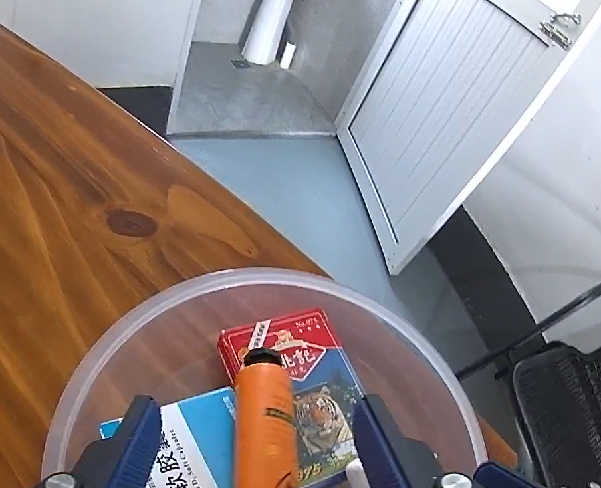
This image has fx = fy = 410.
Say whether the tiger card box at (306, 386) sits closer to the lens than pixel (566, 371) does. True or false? true
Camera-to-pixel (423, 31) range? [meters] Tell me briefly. Somewhere near 1.261 metres.
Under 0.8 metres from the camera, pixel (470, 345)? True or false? false
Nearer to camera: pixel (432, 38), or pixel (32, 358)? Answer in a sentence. It looks like pixel (32, 358) is nearer.
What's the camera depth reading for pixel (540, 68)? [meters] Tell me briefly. Around 0.816 metres.
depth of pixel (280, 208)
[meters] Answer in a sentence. I'd estimate 1.406 metres.
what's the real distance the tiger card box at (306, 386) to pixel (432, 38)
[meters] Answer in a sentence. I get 1.371 metres.
